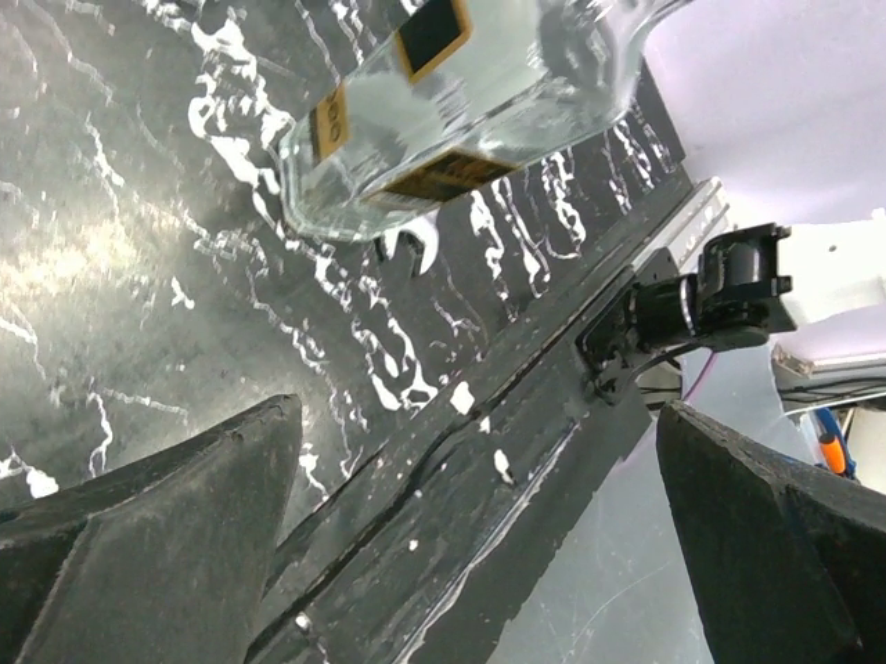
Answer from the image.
<question>How far would the fingers have to move in a straight line to touch the bottle?
Options: 286 mm | 134 mm</question>
<answer>134 mm</answer>
